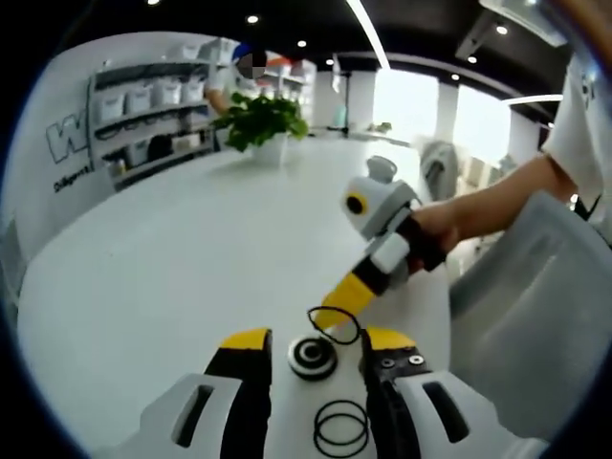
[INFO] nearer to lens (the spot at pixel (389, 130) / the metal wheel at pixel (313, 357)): the metal wheel at pixel (313, 357)
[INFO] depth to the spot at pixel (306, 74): 127in
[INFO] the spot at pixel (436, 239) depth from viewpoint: 8in
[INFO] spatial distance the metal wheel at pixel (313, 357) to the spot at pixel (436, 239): 7in
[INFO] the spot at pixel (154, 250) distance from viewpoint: 11in
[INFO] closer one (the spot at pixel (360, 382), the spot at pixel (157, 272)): the spot at pixel (360, 382)
